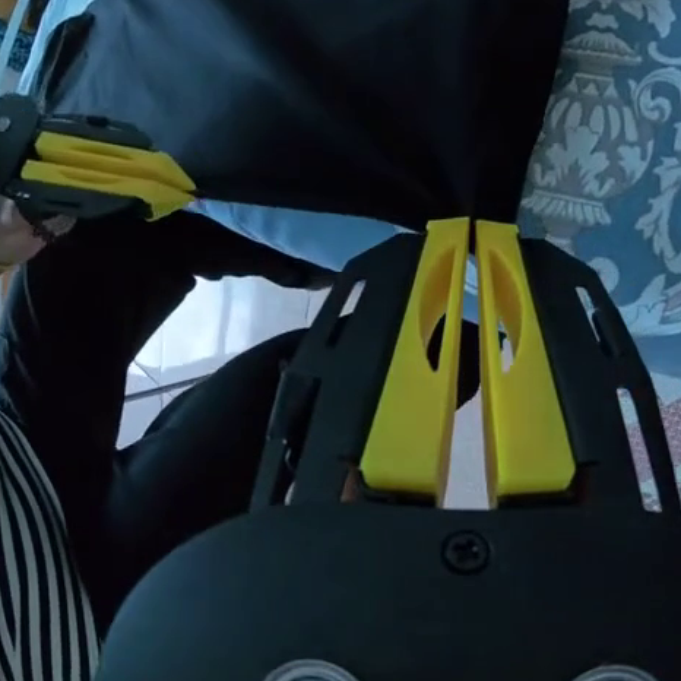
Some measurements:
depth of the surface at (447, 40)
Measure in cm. around 18.4 cm
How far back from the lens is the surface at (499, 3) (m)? around 0.162 m
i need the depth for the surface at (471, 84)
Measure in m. around 0.183 m
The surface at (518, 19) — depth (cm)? around 16.1 cm
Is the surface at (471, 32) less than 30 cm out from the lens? yes
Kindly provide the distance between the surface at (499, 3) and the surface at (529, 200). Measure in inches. around 4.6 in
